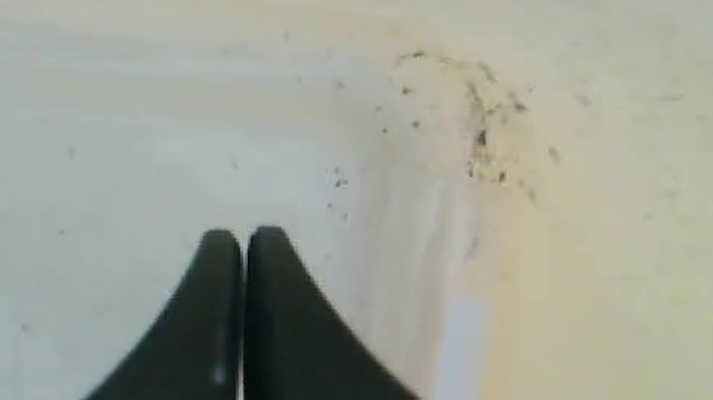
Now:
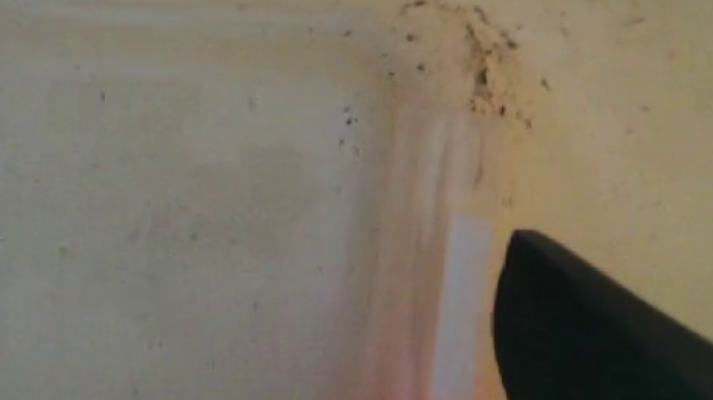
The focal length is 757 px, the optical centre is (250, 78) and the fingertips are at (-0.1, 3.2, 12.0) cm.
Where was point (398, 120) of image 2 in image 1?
[390, 183]
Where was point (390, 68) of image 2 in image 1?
[383, 124]
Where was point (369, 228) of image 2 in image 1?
[358, 301]
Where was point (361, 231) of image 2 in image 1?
[349, 306]
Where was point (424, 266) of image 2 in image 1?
[415, 347]
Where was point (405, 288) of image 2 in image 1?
[396, 370]
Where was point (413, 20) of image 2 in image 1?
[410, 72]
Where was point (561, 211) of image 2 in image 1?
[564, 292]
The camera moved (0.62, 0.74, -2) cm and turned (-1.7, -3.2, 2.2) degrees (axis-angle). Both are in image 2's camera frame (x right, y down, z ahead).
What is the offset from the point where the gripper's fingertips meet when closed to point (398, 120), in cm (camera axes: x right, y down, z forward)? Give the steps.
Match in image 1: (390, 183)
Lens distortion: small
Without the rotation = (390, 183) rotated by (1.7, 3.2, -2.2) degrees = (437, 155)
Shift in x = 437 - 398 = 39 px
Pixels from centre = 437 - 250 = 187 px
Depth = (focal length * move right - pixels from centre * move ahead) / shift = (757 * 0.62 - 187 * (-2)) / 39 = (469.34 - (-374)) / 39 = 843.34 / 39 = 21.6 cm
Right of the camera = (x - centre x) * depth / focal length = (398 - 250) * 21.6 / 757 = 4.2 cm
Down from the camera = (y - centre y) * depth / focal length = (120 - 78) * 21.6 / 757 = 1.2 cm
Offset = (right, down, depth) - fingertips = (4.2, 1.2, 21.6) - (-0.1, 3.2, 12.0) = (4.3, -2.0, 9.6) cm
Between the fingers? no
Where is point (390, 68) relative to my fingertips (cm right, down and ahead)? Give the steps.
Match in image 1: (383, 124)
Lens distortion: small
Without the rotation = (383, 124) rotated by (1.7, 3.2, -2.2) degrees = (428, 96)
Shift in x = 428 - 390 = 38 px
Pixels from centre = 428 - 250 = 178 px
Depth = (focal length * move right - pixels from centre * move ahead) / shift = (757 * 0.62 - 178 * (-2)) / 38 = (469.34 - (-356)) / 38 = 825.34 / 38 = 21.7 cm
Right of the camera = (x - centre x) * depth / focal length = (390 - 250) * 21.7 / 757 = 4.0 cm
Down from the camera = (y - centre y) * depth / focal length = (68 - 78) * 21.7 / 757 = -0.3 cm
Offset = (right, down, depth) - fingertips = (4.0, -0.3, 21.7) - (-0.1, 3.2, 12.0) = (4.1, -3.5, 9.7) cm
Between the fingers? no
